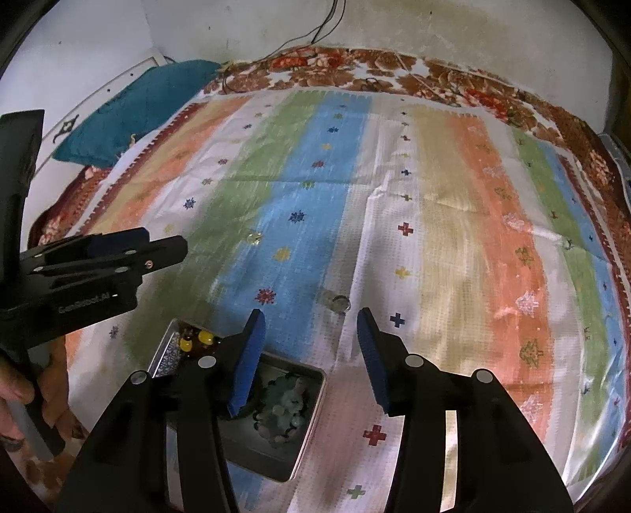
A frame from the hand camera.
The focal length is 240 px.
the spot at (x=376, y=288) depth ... 25 centimeters.
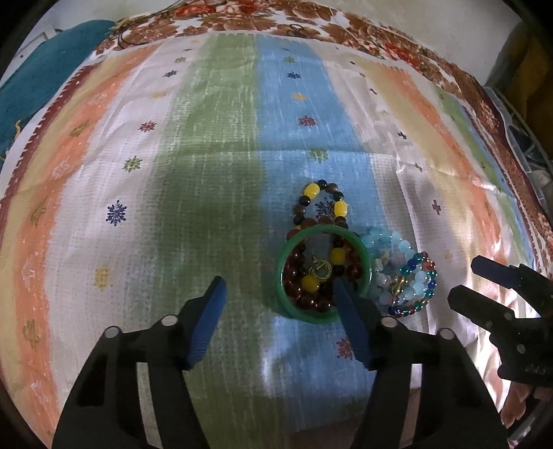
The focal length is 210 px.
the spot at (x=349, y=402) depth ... 12 centimeters.
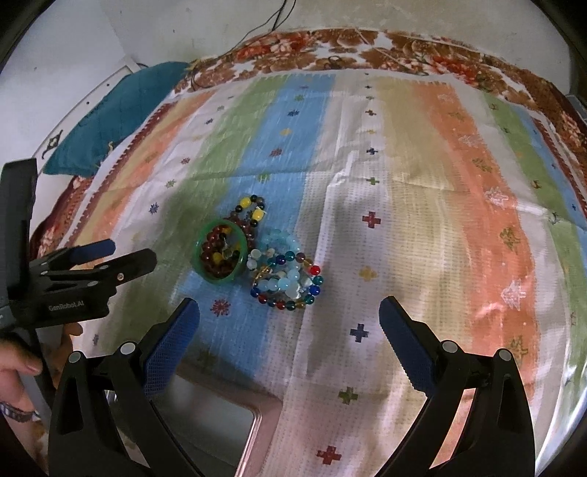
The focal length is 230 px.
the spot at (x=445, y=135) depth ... 28 centimeters.
